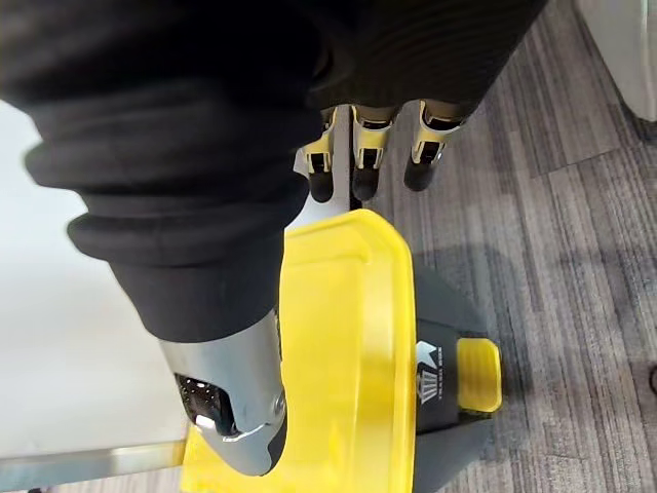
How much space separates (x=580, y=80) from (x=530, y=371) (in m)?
0.555

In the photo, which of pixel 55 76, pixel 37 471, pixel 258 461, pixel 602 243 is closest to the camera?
pixel 55 76

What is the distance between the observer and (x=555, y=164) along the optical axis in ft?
1.913

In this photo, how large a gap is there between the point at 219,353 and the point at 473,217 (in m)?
0.700

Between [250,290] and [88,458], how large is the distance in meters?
0.421

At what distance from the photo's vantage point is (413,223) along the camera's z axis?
30.20 inches

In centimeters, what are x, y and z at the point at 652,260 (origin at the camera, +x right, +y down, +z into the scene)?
(50.4, 0.3, 45.8)

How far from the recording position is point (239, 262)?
6.0 centimetres

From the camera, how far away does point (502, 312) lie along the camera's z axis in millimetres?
576

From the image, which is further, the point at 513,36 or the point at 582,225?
the point at 582,225

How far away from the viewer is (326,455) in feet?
0.790

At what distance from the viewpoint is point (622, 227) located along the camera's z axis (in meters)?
0.495

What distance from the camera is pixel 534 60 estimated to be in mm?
657

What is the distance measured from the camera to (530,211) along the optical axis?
0.594m

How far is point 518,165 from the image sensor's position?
62.7 centimetres

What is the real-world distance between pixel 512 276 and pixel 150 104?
666mm

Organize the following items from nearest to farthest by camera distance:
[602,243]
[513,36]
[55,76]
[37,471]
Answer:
[55,76] < [513,36] < [37,471] < [602,243]

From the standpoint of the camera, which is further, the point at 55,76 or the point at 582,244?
the point at 582,244

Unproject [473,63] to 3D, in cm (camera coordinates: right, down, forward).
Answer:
(3.6, -4.5, 7.2)

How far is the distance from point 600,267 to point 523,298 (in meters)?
0.122

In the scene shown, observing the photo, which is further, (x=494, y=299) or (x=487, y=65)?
(x=494, y=299)

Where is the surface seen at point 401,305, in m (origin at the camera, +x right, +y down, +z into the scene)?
(0.064, 0.037, 0.243)

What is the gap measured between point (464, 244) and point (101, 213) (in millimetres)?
699
